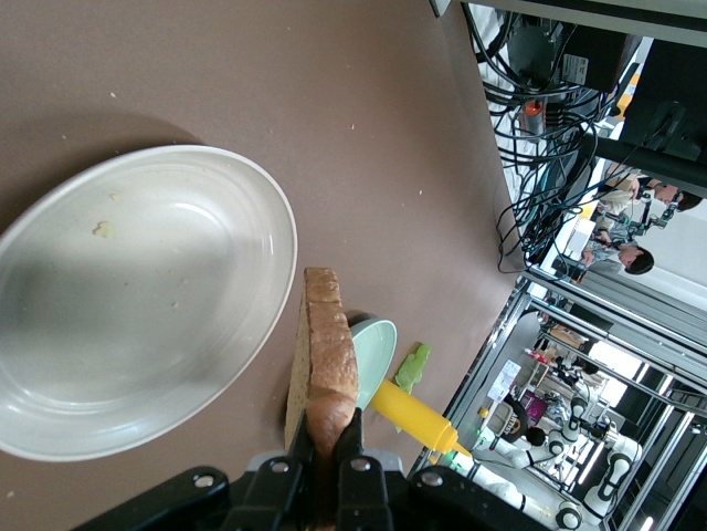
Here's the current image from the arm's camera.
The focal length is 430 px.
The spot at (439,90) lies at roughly 428 millimetres from the camera.
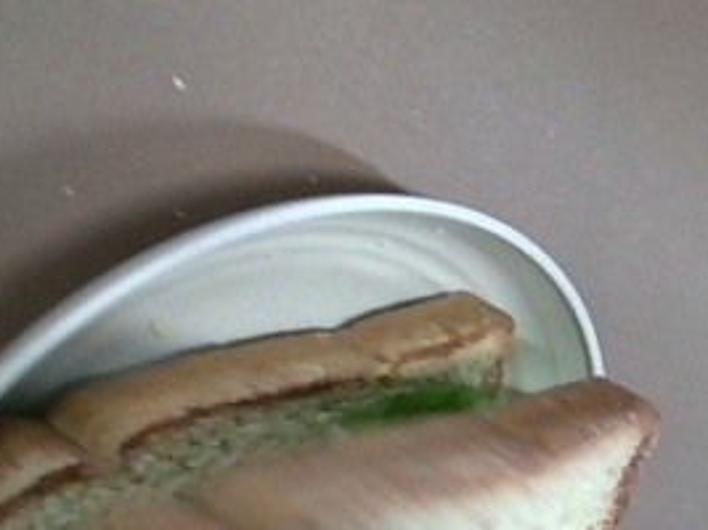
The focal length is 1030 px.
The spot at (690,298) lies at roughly 325 millimetres from the camera.
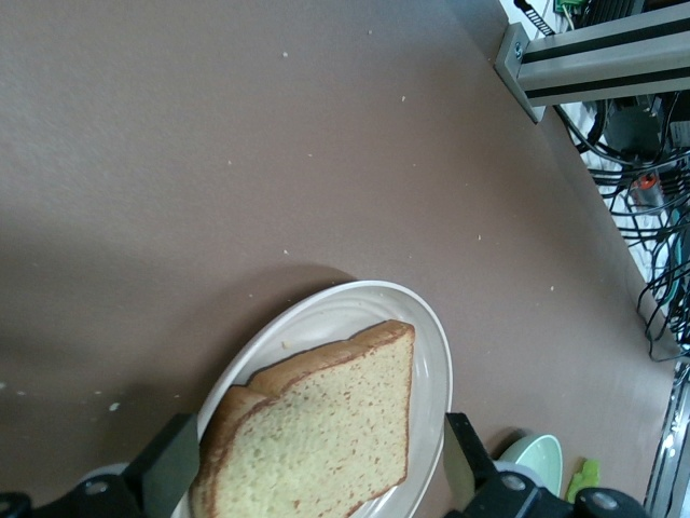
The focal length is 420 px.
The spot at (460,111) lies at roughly 301 millimetres from the camera.
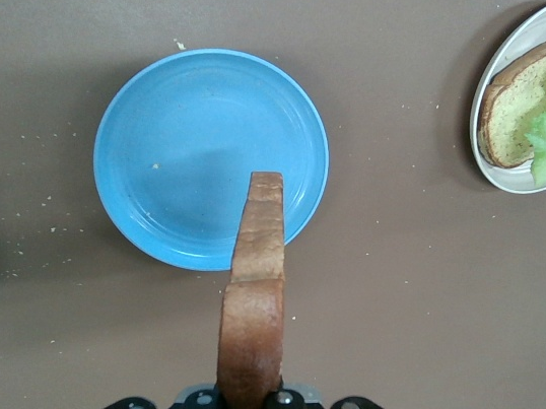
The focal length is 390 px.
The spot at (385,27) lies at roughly 349 millimetres from the camera.
